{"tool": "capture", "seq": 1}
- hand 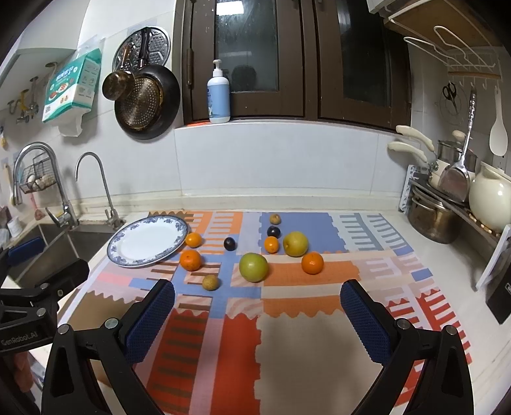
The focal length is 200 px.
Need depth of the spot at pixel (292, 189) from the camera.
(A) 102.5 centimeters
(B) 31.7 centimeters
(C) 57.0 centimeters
(C) 57.0 centimeters
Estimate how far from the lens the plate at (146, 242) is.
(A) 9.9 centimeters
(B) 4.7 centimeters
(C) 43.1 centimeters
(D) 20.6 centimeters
(C) 43.1 centimeters
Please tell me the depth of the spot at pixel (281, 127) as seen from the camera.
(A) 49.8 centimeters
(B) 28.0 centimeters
(A) 49.8 centimeters
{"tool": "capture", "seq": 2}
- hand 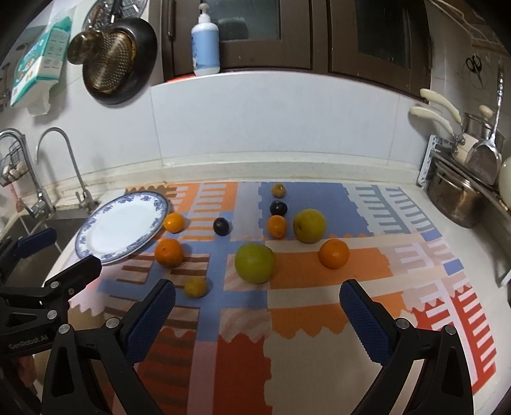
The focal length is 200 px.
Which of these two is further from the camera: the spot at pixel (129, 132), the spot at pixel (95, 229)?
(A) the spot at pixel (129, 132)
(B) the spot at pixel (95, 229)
(A) the spot at pixel (129, 132)
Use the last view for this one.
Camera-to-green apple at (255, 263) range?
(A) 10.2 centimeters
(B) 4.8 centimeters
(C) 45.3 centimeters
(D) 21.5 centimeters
(D) 21.5 centimeters
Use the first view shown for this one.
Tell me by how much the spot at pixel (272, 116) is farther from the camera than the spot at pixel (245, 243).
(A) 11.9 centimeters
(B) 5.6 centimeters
(A) 11.9 centimeters
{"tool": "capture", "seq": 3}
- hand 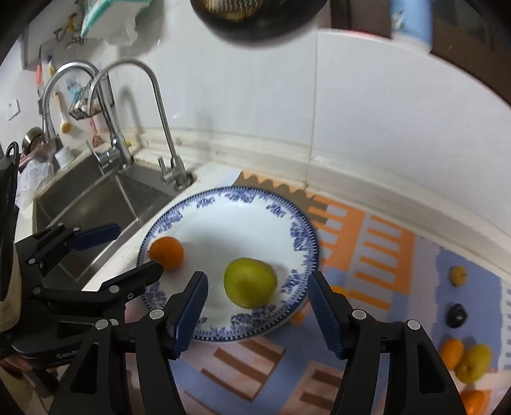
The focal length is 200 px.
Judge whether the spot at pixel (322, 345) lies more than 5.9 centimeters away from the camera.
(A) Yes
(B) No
(A) Yes
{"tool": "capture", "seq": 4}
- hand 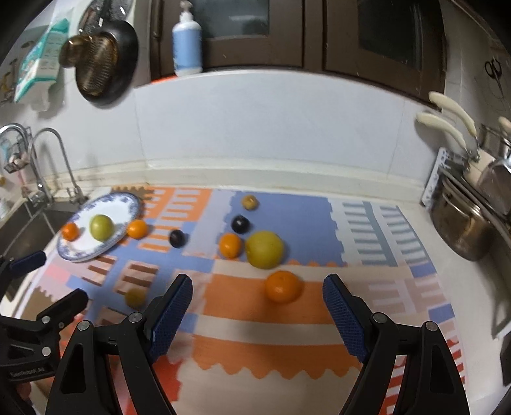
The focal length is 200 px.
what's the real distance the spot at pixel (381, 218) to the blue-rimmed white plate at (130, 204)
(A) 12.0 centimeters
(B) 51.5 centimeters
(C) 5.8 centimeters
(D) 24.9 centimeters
(B) 51.5 centimeters
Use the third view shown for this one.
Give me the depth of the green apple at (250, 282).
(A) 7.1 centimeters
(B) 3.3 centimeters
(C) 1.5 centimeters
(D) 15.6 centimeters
(D) 15.6 centimeters
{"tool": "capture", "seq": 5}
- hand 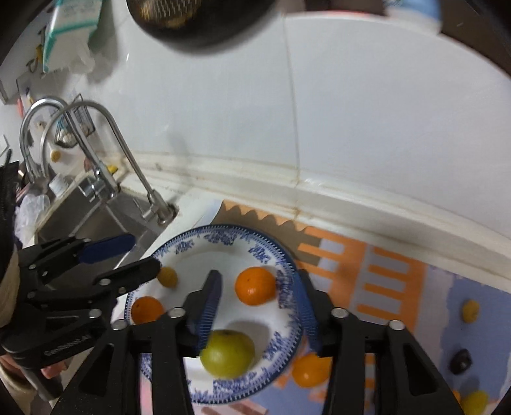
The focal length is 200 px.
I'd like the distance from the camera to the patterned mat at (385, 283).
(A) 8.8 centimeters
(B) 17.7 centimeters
(B) 17.7 centimeters
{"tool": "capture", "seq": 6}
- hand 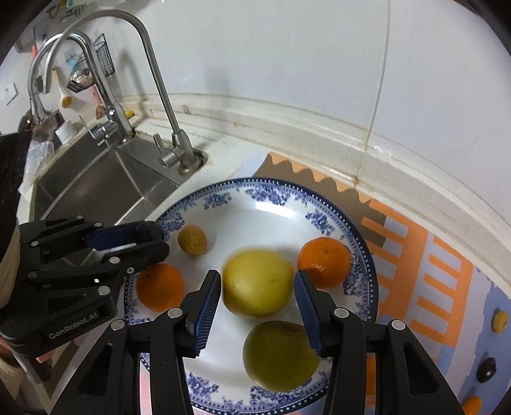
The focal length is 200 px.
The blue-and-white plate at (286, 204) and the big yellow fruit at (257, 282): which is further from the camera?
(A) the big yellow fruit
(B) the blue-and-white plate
(B) the blue-and-white plate
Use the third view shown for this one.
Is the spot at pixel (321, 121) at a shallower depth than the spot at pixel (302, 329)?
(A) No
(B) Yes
(A) No
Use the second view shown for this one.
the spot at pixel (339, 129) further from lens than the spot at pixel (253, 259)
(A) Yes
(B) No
(A) Yes
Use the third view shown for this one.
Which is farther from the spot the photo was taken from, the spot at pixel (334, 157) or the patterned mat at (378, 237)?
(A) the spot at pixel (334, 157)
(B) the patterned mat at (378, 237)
(A) the spot at pixel (334, 157)
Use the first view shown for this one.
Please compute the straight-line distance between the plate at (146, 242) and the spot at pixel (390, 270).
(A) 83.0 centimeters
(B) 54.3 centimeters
(B) 54.3 centimeters
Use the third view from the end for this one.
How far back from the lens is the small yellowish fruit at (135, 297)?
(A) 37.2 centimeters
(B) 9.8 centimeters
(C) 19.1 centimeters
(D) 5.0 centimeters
(C) 19.1 centimeters
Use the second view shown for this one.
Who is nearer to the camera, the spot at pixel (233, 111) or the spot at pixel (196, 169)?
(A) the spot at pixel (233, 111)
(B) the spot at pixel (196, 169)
(A) the spot at pixel (233, 111)
